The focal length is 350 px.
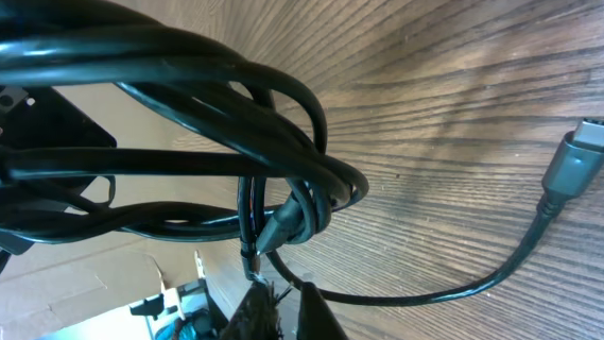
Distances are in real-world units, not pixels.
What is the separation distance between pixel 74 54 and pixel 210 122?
26 millimetres

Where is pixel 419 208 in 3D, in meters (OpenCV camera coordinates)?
(0.066, 0.022, 0.195)

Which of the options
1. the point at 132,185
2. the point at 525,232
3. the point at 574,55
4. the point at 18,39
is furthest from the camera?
the point at 132,185

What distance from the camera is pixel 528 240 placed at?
0.477ft

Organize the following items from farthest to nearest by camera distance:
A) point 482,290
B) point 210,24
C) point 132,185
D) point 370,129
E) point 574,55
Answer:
point 132,185 > point 210,24 > point 370,129 > point 482,290 > point 574,55

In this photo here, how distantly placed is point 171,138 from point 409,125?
0.774 meters

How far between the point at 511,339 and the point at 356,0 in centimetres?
19.2

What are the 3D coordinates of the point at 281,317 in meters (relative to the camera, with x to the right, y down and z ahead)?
(-0.027, 0.192, 0.447)

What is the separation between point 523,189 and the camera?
0.469 feet

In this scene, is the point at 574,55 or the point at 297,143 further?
the point at 574,55

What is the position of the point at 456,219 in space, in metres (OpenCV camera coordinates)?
(0.078, 0.025, 0.174)

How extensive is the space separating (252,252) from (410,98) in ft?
0.369

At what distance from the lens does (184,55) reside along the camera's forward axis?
0.062 m

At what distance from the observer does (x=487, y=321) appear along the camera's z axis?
0.569 feet

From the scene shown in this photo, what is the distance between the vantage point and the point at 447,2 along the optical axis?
15.1 cm

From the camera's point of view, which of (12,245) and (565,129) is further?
(12,245)

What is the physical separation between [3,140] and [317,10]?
0.191 m

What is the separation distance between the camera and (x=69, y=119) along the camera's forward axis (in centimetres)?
18.6

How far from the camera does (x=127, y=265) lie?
83.9 cm

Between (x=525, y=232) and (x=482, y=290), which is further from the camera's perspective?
(x=482, y=290)

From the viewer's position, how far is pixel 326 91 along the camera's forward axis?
24.3 centimetres

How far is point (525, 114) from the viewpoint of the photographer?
5.32 inches

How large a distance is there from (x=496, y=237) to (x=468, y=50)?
3.31 inches
